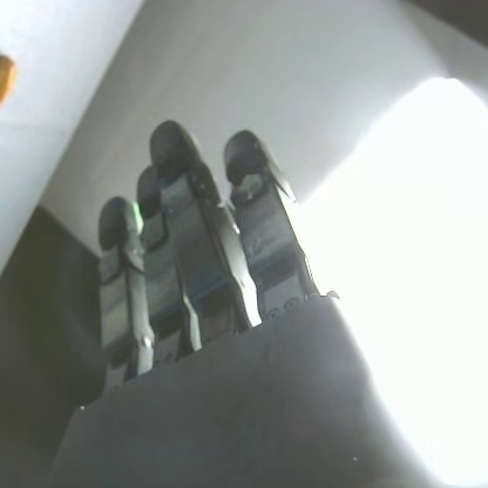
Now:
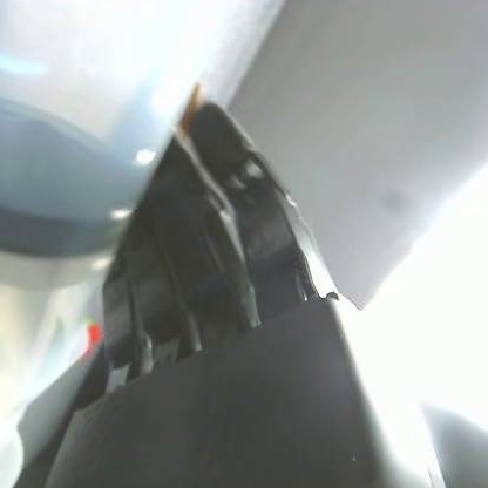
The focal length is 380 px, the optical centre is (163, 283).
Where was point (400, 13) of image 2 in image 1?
[251, 52]
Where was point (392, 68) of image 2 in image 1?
[245, 97]
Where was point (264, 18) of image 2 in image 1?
[109, 30]
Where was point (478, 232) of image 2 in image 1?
[313, 246]
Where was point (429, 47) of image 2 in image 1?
[273, 83]
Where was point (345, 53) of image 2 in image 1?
[210, 79]
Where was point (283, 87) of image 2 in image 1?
[162, 100]
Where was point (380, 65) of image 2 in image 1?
[236, 93]
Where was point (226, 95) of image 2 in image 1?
[84, 89]
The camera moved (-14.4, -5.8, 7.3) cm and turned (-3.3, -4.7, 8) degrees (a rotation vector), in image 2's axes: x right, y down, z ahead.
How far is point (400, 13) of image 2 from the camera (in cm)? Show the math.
Match in image 1: (251, 52)
Lens distortion: too large to triangulate
Depth ~ 40.1 cm
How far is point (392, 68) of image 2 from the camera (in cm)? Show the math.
Match in image 1: (245, 97)
Lens distortion: small
Without the rotation = (245, 97) rotated by (3.3, 4.7, -8) degrees = (251, 53)
Disparity in x = 251 - 392 = -141 px
Pixels from centre = 251 - 163 = 88 px
Depth = (focal length * move right - pixels from centre * move ahead) / disparity = (380 * (-14.4) - 88 * 7.3) / (-141) = (-5472 - 642.4) / (-141) = -6114.4 / (-141) = 43.4 cm
